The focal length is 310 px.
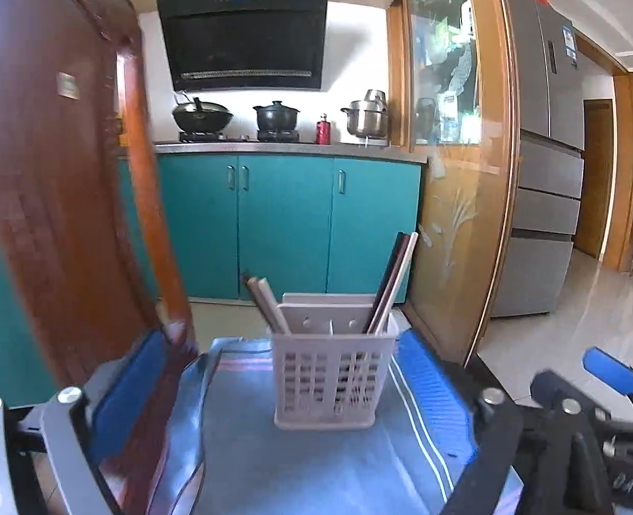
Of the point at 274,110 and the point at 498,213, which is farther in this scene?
the point at 274,110

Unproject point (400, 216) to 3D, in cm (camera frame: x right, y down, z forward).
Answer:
(40.2, -18.9, 144.4)

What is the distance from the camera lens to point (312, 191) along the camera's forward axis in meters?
1.360

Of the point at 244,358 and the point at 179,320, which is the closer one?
the point at 179,320

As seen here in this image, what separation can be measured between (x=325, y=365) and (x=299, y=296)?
0.306ft

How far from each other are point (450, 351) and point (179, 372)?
104.2 cm

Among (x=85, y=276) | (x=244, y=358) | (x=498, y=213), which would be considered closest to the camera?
(x=85, y=276)

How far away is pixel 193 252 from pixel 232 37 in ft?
3.816

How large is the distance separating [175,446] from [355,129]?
1702mm

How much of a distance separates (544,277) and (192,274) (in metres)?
1.903

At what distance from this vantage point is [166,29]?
120.1 cm

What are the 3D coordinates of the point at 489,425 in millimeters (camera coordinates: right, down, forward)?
(52, 49, 72)

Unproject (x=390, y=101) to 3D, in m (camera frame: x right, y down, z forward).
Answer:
(0.475, -0.944, 1.714)

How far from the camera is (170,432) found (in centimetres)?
32.3

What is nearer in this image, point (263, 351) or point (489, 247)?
point (263, 351)

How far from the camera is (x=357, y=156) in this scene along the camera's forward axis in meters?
1.330

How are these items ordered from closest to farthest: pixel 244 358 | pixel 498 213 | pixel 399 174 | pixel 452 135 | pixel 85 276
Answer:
pixel 85 276 < pixel 244 358 < pixel 498 213 < pixel 452 135 < pixel 399 174

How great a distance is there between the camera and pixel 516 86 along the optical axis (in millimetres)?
690

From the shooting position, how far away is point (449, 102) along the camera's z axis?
3.690 ft

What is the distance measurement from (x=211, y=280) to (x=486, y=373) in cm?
132.0

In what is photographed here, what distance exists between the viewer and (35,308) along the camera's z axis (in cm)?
13.9

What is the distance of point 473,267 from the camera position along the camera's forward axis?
3.256 ft

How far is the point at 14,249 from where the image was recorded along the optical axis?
122mm
